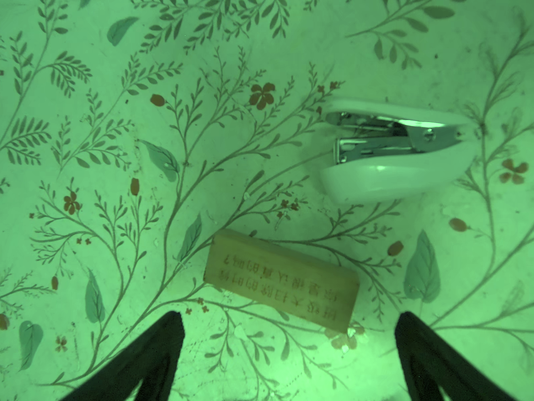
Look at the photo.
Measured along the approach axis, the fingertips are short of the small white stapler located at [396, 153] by 0.026 m.
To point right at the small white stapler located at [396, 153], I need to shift 0.044 m to the right and 0.061 m up.
